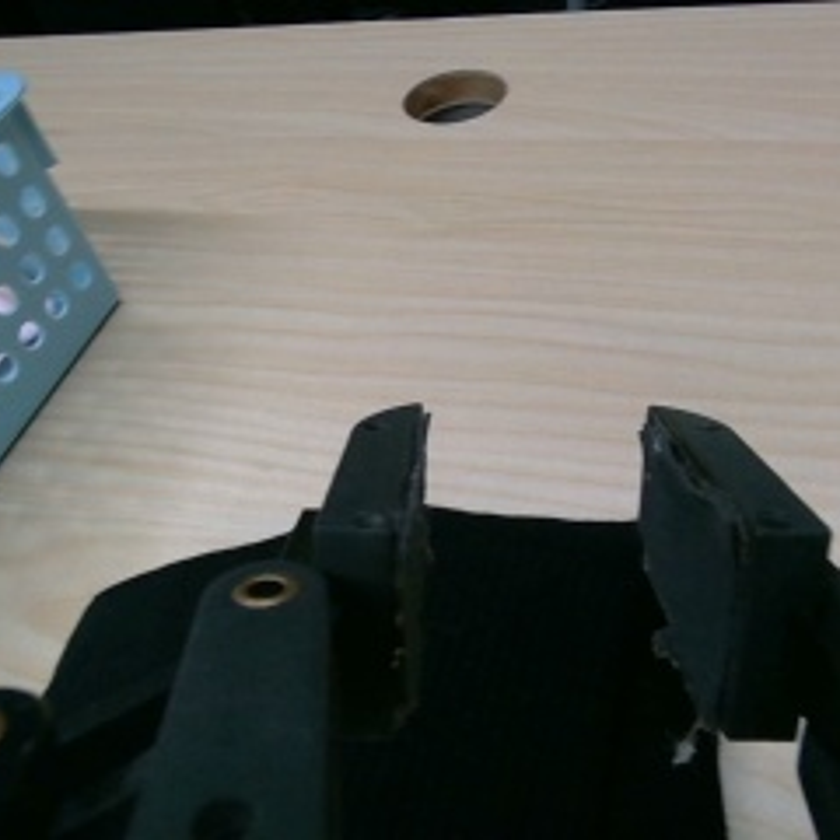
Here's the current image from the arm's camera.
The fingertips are 0.085 metres off the table.
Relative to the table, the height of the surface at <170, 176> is 0.000 metres.
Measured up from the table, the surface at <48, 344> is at 0.016 metres.
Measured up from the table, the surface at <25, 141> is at 0.071 metres.
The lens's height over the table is 0.176 metres.
